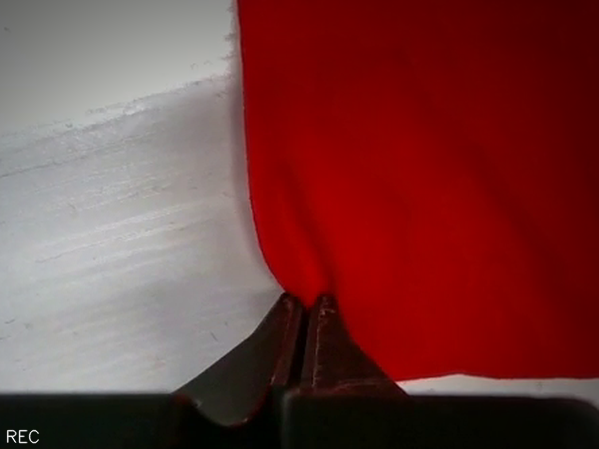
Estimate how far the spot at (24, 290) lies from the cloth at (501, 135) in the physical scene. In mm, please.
131 millimetres
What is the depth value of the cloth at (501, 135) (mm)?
144 millimetres
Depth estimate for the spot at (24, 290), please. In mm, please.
136 millimetres
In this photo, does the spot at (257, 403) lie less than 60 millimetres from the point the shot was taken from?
no
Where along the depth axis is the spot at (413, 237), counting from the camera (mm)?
146 millimetres
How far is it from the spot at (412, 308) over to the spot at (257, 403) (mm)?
86 millimetres
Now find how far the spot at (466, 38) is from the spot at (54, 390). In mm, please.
144 millimetres
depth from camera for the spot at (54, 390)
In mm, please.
143 millimetres
